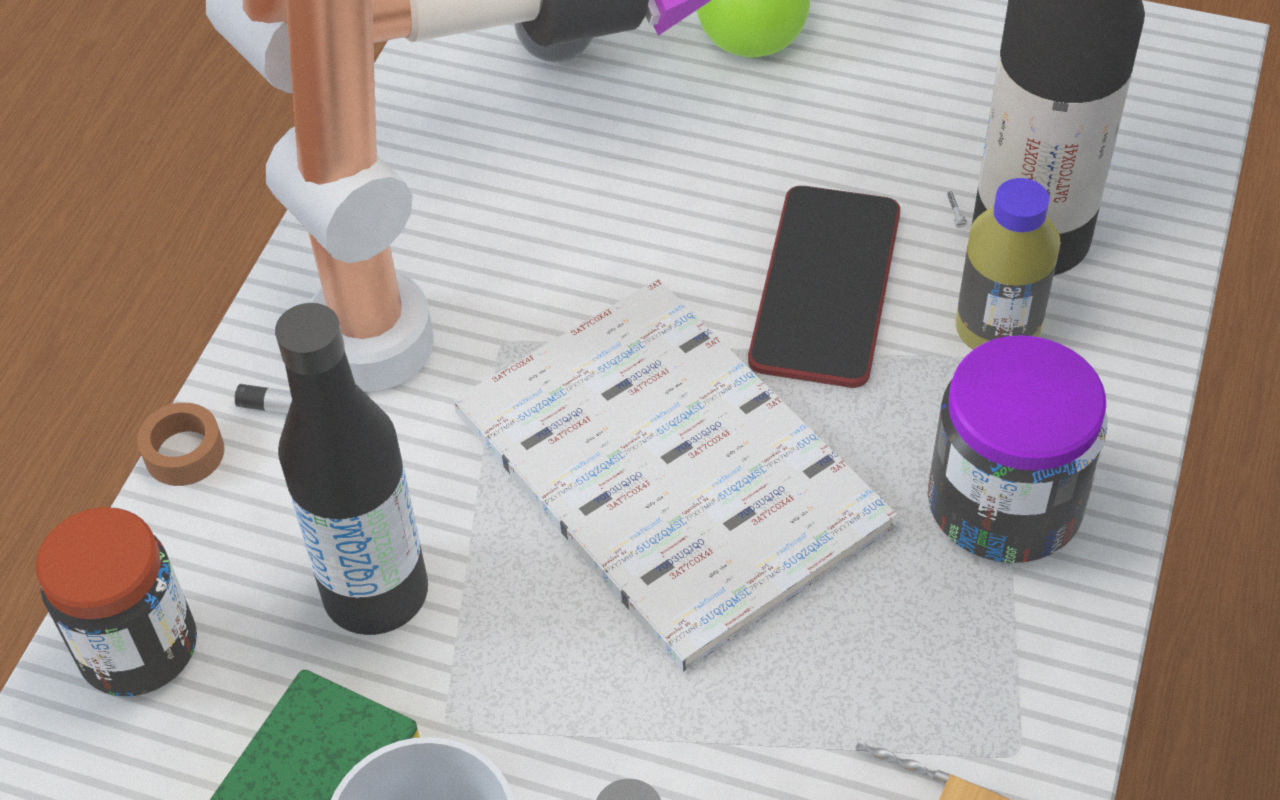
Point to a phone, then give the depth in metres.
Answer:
[825, 287], 1.193 metres

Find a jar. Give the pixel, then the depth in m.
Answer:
(116,601), 0.970 m

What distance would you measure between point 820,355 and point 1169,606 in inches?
32.53

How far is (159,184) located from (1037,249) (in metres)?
1.377

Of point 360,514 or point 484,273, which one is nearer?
point 360,514

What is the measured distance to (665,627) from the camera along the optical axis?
104.4 centimetres

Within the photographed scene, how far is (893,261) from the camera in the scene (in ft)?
3.988

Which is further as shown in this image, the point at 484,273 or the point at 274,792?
the point at 484,273

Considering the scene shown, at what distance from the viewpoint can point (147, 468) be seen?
1128 millimetres

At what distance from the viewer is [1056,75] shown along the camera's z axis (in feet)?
3.515

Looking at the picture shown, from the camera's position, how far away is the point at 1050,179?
113.4cm

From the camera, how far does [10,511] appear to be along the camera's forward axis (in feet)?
6.402

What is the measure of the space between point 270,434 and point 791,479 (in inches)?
12.24

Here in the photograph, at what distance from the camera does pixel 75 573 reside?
3.208ft

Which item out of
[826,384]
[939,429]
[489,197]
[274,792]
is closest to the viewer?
[274,792]

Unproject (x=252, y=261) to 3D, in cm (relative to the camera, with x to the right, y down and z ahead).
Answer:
(-43.2, -15.4, 214.7)

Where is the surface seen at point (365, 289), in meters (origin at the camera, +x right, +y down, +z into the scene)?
(-0.158, -0.064, 1.110)

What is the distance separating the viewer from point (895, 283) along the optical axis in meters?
1.205

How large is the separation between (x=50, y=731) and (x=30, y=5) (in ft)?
5.262
